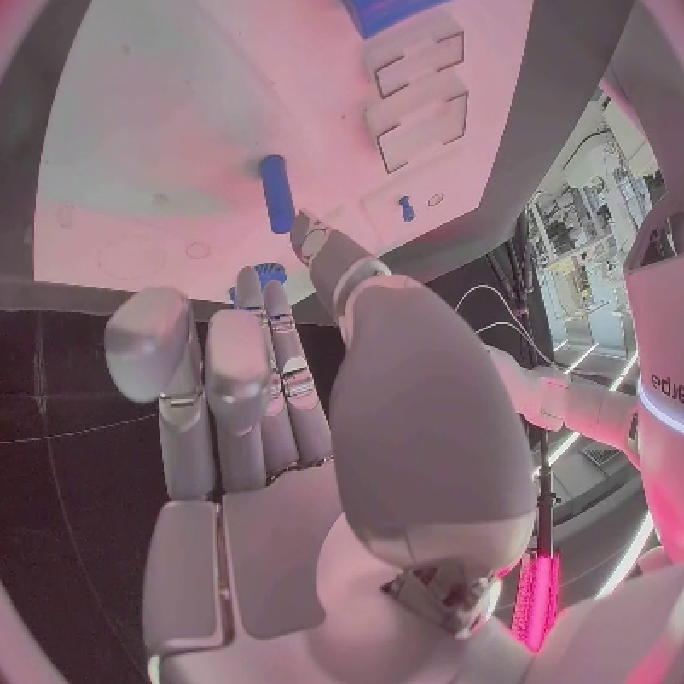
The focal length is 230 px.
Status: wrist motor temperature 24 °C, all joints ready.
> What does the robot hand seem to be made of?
It seems to be made of smooth hard plastic shells with metal joints.
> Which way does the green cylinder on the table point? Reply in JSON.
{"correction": "The cylinder on the table is blue, not green.", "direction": "Its near end points toward the robot's thumb."}
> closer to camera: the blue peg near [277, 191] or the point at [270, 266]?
the blue peg near [277, 191]
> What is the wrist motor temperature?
The wrist motor temperature is 24 °C.
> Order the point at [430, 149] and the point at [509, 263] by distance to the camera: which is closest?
the point at [430, 149]
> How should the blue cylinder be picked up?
Grip it gently around its sides between the thumb and fingers so it doesn't roll away.
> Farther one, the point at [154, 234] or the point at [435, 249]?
the point at [435, 249]
